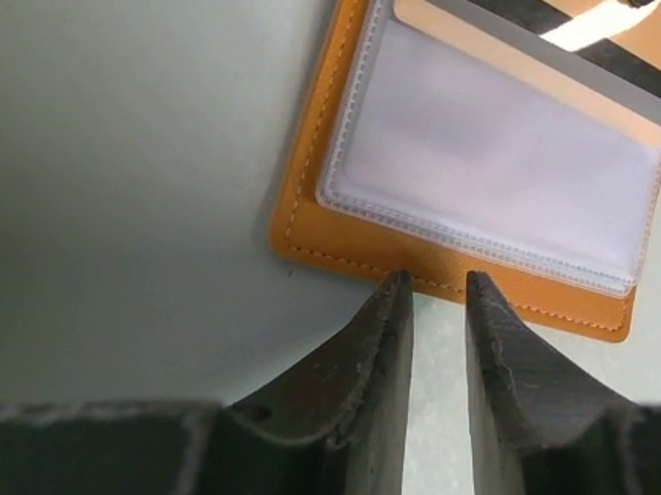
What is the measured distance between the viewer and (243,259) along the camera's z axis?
0.140 m

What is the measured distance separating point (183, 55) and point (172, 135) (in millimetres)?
16

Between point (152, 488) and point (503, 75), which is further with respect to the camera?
point (503, 75)

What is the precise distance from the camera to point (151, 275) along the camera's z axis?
0.134 meters

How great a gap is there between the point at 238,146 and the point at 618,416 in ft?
0.375

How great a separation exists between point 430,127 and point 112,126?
2.52 inches

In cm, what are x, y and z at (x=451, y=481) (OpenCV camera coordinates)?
(3.1, 5.8, 16.4)

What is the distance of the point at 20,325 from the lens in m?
0.127

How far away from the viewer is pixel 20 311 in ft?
0.415

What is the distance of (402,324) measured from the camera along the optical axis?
0.389ft

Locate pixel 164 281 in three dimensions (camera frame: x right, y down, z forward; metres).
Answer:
(-0.031, 0.006, 0.135)

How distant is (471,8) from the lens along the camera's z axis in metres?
0.141

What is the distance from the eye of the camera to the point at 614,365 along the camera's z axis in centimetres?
18.3

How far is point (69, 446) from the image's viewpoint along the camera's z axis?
1.41 inches

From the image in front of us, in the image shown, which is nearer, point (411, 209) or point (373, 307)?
point (373, 307)

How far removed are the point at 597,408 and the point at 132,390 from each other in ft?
0.303

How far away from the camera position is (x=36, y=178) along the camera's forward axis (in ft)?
0.412

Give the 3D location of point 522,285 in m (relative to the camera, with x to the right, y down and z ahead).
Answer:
(0.048, 0.010, 0.159)

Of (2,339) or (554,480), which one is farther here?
(2,339)

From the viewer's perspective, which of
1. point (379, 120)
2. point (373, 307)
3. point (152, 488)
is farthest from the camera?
point (379, 120)

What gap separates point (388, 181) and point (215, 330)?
4.7 cm

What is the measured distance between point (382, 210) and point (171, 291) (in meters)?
0.046

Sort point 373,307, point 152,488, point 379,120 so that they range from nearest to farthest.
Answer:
1. point 152,488
2. point 373,307
3. point 379,120
